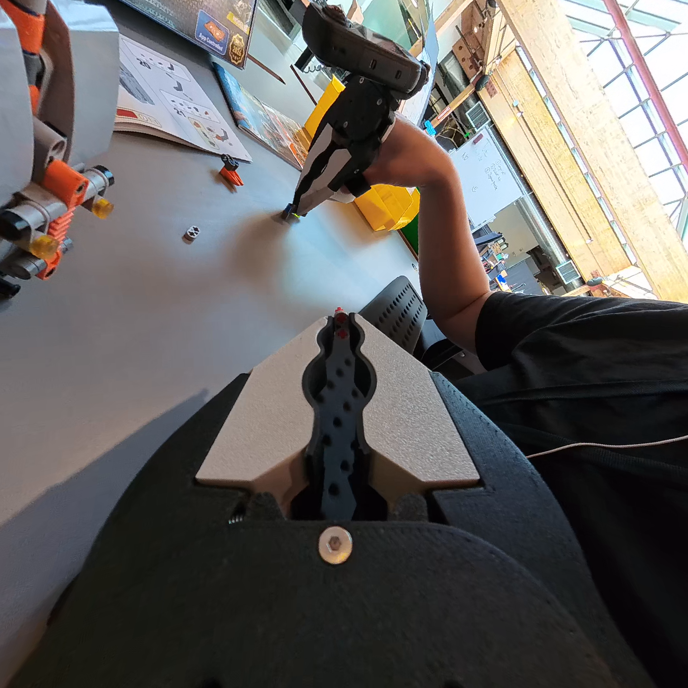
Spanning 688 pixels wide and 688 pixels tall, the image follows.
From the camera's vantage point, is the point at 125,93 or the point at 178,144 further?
the point at 178,144

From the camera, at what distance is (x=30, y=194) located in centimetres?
8.8

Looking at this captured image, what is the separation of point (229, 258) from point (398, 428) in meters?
0.229

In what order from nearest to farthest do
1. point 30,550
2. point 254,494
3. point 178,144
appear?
point 254,494
point 30,550
point 178,144

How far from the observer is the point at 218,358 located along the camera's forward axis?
196mm

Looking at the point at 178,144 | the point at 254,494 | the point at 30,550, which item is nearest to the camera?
the point at 254,494

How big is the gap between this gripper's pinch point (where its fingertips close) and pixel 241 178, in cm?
26.8

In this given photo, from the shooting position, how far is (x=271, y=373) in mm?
95

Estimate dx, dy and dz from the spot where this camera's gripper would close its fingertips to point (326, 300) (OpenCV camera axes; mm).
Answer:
(-20, -37, 189)

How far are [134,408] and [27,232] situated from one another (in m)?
0.089

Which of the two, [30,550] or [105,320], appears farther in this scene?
[105,320]

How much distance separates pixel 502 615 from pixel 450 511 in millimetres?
17

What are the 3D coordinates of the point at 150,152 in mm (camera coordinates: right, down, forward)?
(-158, -156, 236)

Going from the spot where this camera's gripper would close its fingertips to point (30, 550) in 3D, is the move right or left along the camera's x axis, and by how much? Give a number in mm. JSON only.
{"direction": "left", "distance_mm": 110}

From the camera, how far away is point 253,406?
8.3 cm

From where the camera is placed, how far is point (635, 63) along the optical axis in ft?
13.164

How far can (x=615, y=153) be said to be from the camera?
4479 millimetres

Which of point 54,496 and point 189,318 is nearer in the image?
point 54,496

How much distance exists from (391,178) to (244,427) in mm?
358

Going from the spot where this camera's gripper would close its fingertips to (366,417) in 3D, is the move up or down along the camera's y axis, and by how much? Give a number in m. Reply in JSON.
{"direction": "down", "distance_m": 0.035}

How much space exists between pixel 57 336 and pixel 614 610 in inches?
13.36

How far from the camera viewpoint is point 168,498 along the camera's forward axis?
0.200ft

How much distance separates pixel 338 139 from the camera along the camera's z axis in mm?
330

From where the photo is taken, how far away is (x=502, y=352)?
0.390m

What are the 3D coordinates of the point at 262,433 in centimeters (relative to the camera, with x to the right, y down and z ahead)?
(-2.1, 2.3, 7.5)

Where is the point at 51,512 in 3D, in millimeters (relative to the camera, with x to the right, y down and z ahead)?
(-111, 64, 109)

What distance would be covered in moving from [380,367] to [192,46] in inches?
21.19
